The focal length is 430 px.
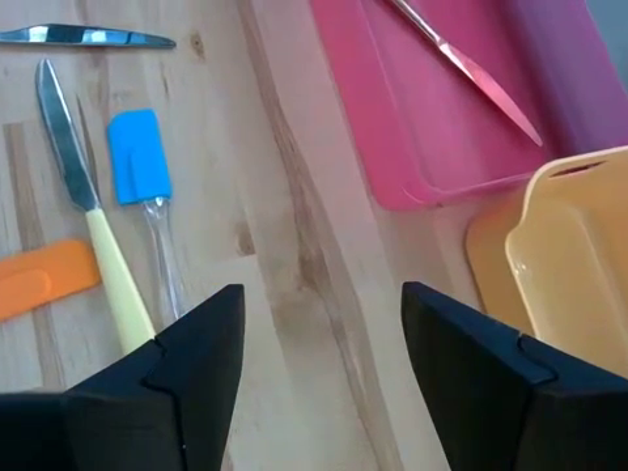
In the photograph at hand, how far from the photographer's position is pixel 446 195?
0.828 ft

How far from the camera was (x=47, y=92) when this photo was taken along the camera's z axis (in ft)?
0.830

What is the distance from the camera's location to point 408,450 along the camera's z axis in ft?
0.882

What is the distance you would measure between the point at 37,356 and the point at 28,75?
171mm

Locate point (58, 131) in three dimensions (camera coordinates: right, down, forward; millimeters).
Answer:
(-156, -63, 249)

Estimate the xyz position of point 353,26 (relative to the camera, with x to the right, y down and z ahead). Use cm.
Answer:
(2.5, -13.3, 27.0)

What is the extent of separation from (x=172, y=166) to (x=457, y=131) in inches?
8.62

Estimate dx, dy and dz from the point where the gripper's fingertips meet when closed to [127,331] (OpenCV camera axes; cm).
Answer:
(-10.8, 3.5, 12.0)

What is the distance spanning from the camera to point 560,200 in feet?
1.104

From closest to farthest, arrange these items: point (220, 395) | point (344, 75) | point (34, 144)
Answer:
point (220, 395) → point (34, 144) → point (344, 75)

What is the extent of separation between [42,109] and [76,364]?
0.508ft

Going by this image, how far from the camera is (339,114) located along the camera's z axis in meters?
0.312

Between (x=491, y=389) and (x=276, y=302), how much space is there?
0.664 ft

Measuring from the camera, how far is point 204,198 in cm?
26.8

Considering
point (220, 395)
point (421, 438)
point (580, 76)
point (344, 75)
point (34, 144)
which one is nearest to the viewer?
point (220, 395)

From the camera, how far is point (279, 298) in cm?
26.8

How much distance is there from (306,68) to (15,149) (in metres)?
0.200

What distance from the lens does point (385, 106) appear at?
0.841 ft

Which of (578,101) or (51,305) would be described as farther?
(578,101)

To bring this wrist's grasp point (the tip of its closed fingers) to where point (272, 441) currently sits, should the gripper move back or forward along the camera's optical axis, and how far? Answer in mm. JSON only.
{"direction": "forward", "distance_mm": 137}

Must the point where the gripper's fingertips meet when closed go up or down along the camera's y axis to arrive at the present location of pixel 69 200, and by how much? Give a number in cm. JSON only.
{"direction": "up", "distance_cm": 3.8}

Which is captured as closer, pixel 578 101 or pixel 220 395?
pixel 220 395

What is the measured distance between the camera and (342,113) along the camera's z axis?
31.3 centimetres

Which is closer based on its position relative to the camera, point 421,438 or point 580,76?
point 421,438

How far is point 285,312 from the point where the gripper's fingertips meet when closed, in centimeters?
16.1

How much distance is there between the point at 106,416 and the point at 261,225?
0.782ft

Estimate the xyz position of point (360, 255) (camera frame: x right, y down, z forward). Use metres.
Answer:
(0.031, 0.014, 0.290)
